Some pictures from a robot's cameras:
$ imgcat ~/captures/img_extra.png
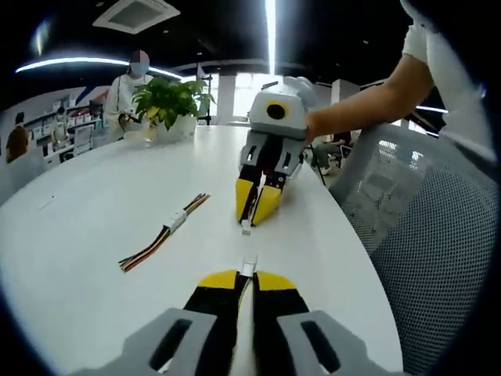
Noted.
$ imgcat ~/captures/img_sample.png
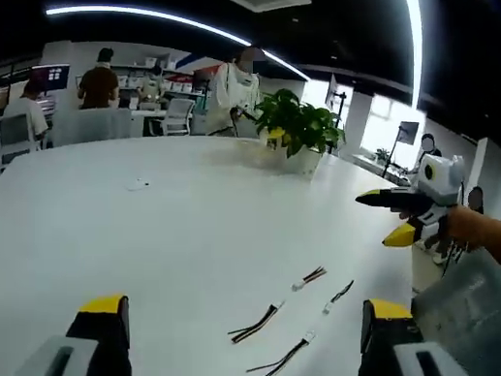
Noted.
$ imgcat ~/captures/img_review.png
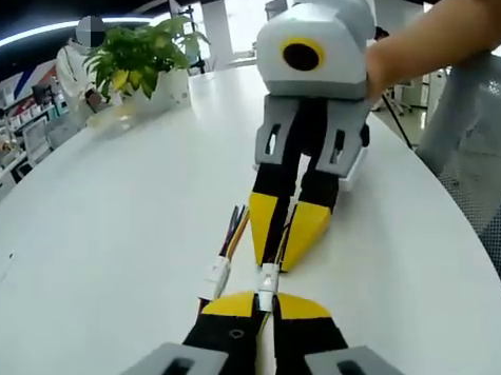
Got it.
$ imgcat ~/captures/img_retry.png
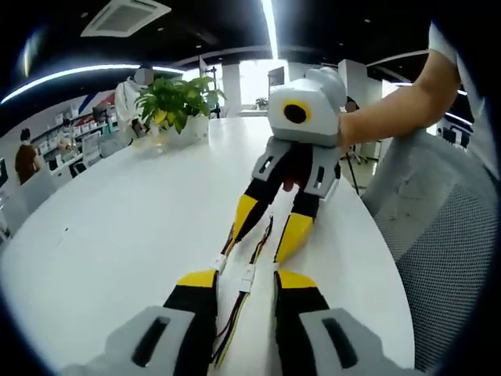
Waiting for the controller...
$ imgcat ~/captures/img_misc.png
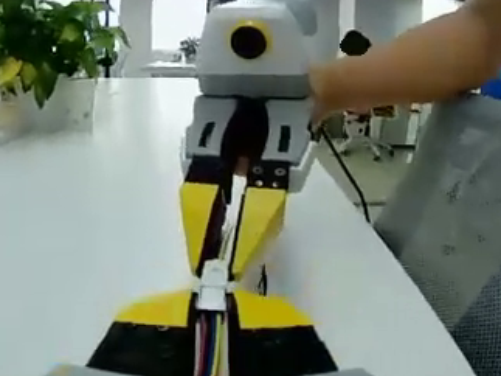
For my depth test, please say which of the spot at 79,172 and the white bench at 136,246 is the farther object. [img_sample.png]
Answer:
the spot at 79,172
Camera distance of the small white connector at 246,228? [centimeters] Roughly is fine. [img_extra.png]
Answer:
18 cm
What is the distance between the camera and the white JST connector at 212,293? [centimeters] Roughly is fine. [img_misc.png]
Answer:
13 cm
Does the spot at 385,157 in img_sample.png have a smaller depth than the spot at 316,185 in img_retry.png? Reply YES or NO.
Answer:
NO
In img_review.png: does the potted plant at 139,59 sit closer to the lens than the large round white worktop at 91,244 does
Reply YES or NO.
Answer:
NO
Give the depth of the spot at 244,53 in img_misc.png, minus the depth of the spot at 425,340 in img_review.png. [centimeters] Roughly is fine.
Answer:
12 cm
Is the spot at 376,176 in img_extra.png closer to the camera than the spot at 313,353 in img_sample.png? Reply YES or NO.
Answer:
NO
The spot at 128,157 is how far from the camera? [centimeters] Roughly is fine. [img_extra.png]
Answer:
44 cm
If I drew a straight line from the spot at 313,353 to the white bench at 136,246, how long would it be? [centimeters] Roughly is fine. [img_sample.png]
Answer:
27 cm
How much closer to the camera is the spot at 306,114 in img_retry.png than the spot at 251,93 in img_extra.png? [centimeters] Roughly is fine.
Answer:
453 cm
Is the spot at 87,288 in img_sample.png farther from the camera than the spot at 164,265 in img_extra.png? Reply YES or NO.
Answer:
YES
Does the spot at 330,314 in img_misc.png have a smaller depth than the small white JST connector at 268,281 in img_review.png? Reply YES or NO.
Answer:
NO
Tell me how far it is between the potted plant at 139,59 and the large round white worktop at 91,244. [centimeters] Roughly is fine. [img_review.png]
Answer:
51 cm
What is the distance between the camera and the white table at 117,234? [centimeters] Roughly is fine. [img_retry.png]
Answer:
20 cm
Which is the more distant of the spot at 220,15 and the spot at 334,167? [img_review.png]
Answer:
the spot at 220,15
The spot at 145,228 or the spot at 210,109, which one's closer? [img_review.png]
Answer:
the spot at 145,228
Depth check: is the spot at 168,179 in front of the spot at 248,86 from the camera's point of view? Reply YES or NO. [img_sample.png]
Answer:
YES
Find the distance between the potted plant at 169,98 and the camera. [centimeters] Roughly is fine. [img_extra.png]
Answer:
53 cm
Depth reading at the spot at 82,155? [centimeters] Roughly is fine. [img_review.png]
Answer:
50 cm
